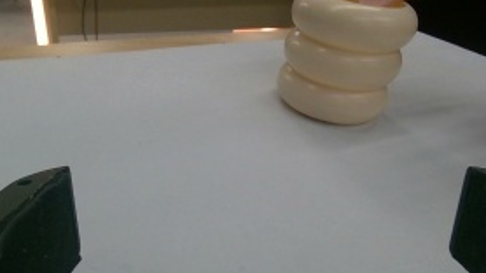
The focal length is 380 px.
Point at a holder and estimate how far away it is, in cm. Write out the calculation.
Location: (348, 49)
Edge pixels: (286, 38), (398, 72)
Size in pixels = sqrt((398 - 286)^2 + (72 - 38)^2) = 117 px
True size: about 9.8 cm
Distance = focal length * true size / size in pixels = 380 * 9.8 / 117 = 31.8 cm
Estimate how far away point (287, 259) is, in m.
0.205
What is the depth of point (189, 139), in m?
0.291
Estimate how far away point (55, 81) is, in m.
0.344
